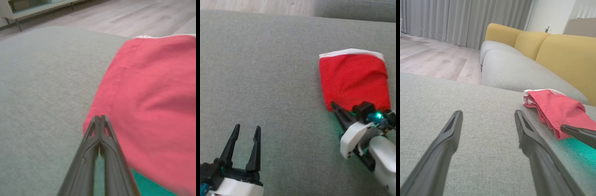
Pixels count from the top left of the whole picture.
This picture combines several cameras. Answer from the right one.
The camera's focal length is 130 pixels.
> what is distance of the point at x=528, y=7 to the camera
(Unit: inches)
132.6 inches.
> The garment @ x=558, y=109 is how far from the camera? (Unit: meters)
0.297 meters.
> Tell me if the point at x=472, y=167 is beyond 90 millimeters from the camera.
Yes.
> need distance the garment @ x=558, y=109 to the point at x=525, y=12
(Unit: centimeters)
382.4 centimeters.
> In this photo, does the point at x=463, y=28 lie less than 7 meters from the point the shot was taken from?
Yes.
